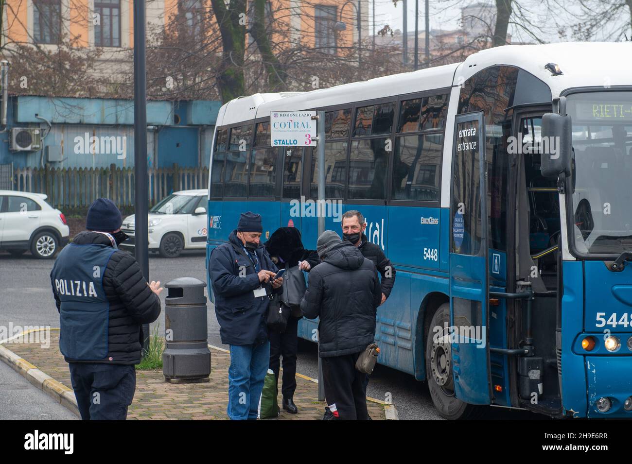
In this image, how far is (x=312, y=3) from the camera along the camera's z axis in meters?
29.9

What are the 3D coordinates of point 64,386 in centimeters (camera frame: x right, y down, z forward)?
(-252, 155, 934)

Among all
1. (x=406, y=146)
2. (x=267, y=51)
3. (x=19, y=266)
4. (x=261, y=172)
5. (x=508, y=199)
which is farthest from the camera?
(x=267, y=51)

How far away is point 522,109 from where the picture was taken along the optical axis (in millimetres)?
7289

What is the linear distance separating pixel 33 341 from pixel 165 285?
3884 millimetres

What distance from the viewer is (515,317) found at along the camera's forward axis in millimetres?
7355

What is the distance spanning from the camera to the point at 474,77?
805 centimetres

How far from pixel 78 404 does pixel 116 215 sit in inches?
48.0

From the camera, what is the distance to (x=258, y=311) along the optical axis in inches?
290

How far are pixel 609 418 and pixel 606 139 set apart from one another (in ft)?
6.69

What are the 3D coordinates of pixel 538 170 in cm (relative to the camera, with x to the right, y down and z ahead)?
(178, -49, 746)

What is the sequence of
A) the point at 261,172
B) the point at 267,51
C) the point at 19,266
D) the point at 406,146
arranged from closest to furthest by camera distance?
the point at 406,146 → the point at 261,172 → the point at 19,266 → the point at 267,51

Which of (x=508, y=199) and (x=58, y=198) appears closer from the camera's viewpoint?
(x=508, y=199)

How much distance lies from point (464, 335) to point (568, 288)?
4.05 feet

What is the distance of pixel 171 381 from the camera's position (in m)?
9.48

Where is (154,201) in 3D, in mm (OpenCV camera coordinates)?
(-5551, -1035, 32031)

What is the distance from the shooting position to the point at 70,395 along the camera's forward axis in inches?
350

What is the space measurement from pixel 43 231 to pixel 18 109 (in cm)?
998

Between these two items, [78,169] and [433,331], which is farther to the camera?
[78,169]

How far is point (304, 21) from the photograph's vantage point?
3175cm

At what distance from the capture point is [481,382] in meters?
7.54

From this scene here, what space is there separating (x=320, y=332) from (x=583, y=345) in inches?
74.9

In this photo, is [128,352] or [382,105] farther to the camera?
[382,105]
